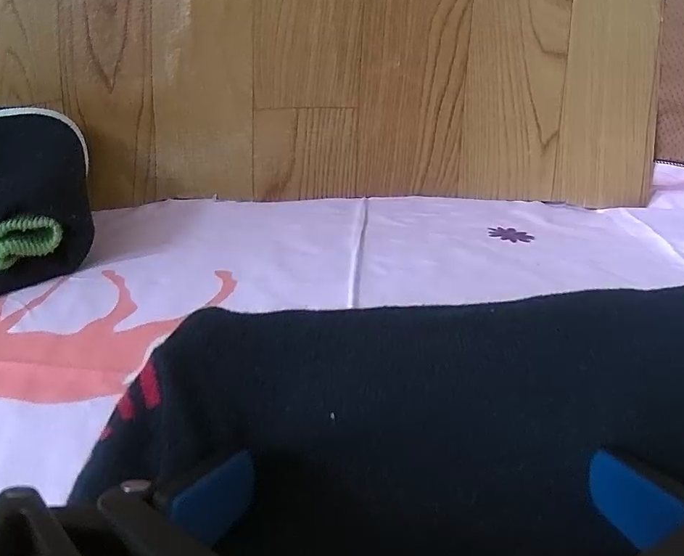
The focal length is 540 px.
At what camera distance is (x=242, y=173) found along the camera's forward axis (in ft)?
1.58

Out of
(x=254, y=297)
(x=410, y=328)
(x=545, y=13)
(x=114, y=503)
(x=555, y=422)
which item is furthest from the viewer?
(x=545, y=13)

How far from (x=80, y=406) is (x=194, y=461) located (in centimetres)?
9.9

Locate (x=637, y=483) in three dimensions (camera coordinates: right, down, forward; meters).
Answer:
(0.065, 0.045, 0.100)

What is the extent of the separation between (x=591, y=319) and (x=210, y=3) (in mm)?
402

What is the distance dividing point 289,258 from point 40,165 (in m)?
0.20

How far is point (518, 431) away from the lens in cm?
14.9

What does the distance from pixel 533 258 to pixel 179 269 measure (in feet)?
0.77

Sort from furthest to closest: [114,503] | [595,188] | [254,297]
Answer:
[595,188], [254,297], [114,503]

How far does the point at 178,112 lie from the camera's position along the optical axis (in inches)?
17.98

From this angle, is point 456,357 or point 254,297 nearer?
point 456,357

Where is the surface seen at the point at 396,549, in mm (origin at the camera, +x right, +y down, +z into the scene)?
(12, 69, 126)

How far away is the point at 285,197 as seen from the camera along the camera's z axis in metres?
0.49

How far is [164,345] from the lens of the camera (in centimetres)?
17.7

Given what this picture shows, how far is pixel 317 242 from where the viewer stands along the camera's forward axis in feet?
1.24

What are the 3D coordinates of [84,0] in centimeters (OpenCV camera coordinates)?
(-23.9, -25.0, 40.1)

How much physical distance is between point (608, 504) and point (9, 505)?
135 mm

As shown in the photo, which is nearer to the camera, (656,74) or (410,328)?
(410,328)

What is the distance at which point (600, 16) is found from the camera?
416mm

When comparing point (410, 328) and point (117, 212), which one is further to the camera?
point (117, 212)

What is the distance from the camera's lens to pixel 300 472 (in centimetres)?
14.5

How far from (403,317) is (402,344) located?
13mm

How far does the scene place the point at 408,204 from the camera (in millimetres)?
463
